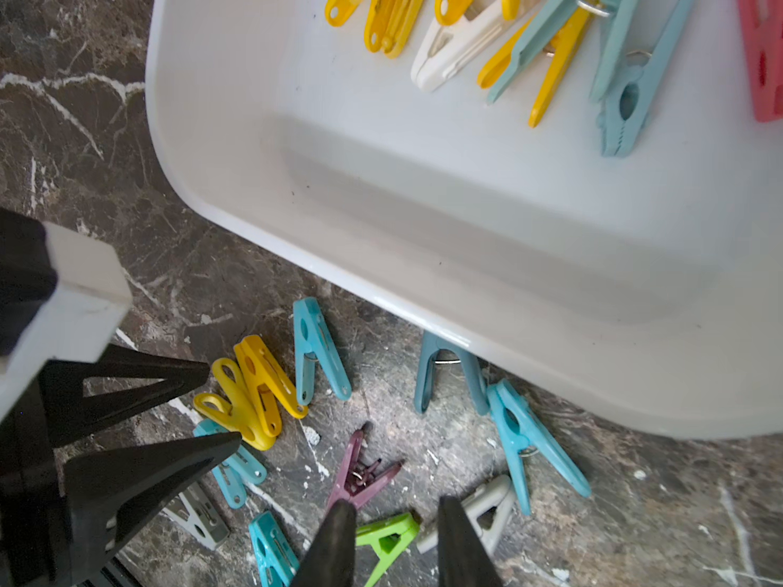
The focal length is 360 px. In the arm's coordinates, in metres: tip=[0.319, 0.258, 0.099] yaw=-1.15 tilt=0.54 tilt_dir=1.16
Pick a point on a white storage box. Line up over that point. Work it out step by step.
White storage box: pixel (466, 230)
Going straight down, the gripper lands at: (461, 412)
Offset right in the image ≈ 0.001 m
Offset up in the image ≈ 0.082 m
Image right, in the arm's axes = (cos(yaw), sin(yaw)) = (cos(-1.15), sin(-1.15)) = (0.408, -0.913)
Image up, in the arm's axes = (-sin(yaw), cos(yaw)) = (0.913, 0.408)
Move = offset right * image right + offset up * image up = 0.001 * (0.408, -0.913) + 0.082 * (0.913, 0.408) = (0.075, 0.033) m
Goal = tip + move = (0.319, 0.258) + (0.075, 0.033) = (0.394, 0.291) m
Length of the move = sqrt(0.075^2 + 0.033^2) = 0.082 m
Lined up already (within 0.02 m)? 0.082 >= 0.02, so no
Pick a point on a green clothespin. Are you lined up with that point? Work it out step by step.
Green clothespin: pixel (390, 535)
Going straight down, the gripper lands at: (461, 412)
Offset right in the image ≈ -0.039 m
Offset up in the image ≈ -0.070 m
Image right, in the arm's axes = (cos(yaw), sin(yaw)) = (cos(-1.15), sin(-1.15)) = (0.408, -0.913)
Image up, in the arm's axes = (-sin(yaw), cos(yaw)) = (0.913, 0.408)
Move = offset right * image right + offset up * image up = -0.039 * (0.408, -0.913) + (-0.070) * (0.913, 0.408) = (-0.080, 0.007) m
Goal = tip + move = (0.319, 0.258) + (-0.080, 0.007) = (0.239, 0.265) m
Length of the move = sqrt((-0.080)^2 + 0.007^2) = 0.080 m
Lined up (within 0.02 m)? 0.080 >= 0.02, so no
